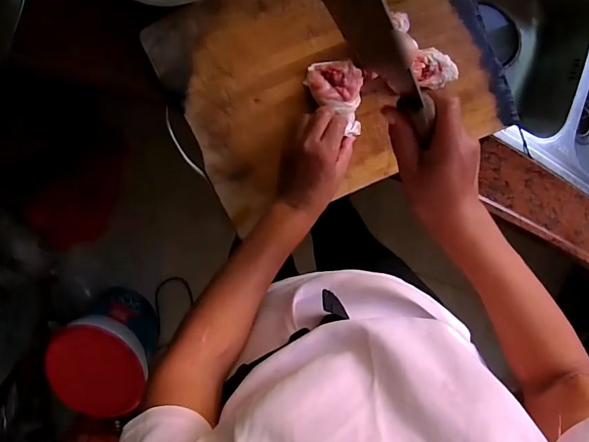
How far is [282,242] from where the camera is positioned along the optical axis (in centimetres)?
45.3

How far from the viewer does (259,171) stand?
0.53 m

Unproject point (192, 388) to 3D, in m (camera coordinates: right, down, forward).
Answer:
(-0.086, 0.137, 0.323)

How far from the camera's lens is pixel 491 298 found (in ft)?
1.15

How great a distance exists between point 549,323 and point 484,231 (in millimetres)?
110

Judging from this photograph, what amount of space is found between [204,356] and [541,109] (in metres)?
0.80

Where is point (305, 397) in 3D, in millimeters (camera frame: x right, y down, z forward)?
(7, 113, 254)

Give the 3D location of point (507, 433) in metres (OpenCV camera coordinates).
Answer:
(0.128, 0.122, 0.203)

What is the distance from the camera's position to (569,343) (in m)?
0.32

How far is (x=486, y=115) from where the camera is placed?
21.19 inches

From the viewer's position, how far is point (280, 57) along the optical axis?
503mm

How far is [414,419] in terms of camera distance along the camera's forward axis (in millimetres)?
231

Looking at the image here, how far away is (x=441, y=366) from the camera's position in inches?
10.45

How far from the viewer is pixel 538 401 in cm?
33.4

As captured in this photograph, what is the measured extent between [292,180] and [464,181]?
8.32 inches
